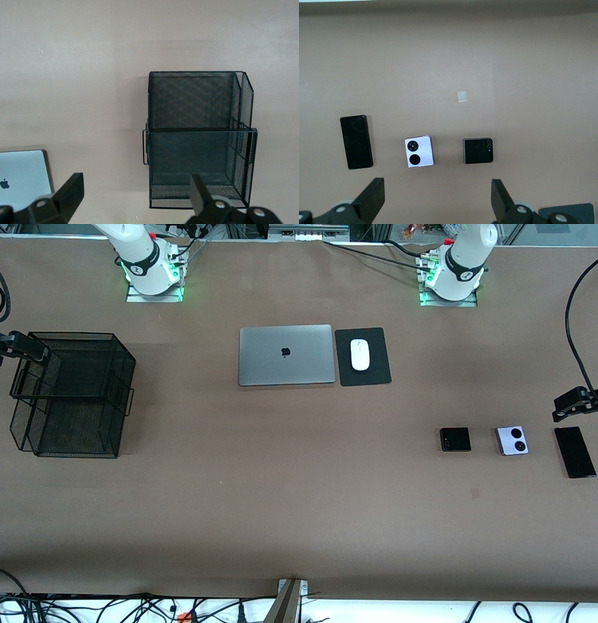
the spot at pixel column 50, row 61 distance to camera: 53.1 centimeters
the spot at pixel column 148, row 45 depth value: 51.6 centimeters
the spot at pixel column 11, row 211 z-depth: 10.7 centimeters
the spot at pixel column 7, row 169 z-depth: 59.3 centimeters
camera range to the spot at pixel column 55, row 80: 54.1 centimeters
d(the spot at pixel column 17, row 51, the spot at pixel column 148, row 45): 38.5 centimeters
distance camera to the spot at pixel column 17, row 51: 52.6 centimeters
